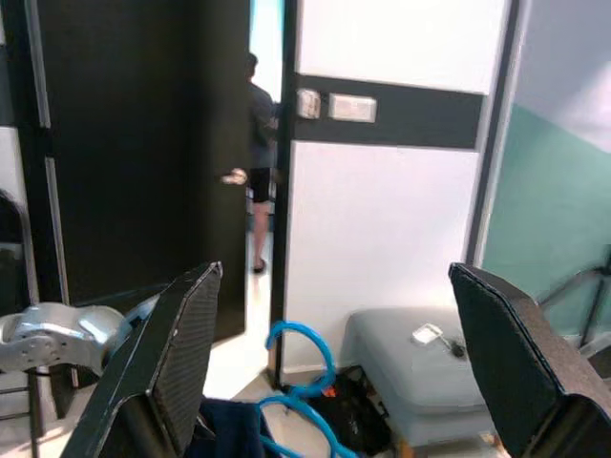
Input: Please tell me whether the spot at (526, 368) or the spot at (296, 84) is farther from the camera.
Output: spot at (296, 84)
Input: what is distance of the spot at (31, 40) to the camera
[mm] Number only.
Output: 1052
Input: What is the depth value of the spot at (31, 349)? [mm] Number only.
Output: 392
Input: From where this photo was taken, how far away is the spot at (47, 336)? [mm] Number only.
Output: 395
Input: Tell me the distance between the spot at (296, 84) and the spot at (146, 364). [mm] Number only.
Output: 1280
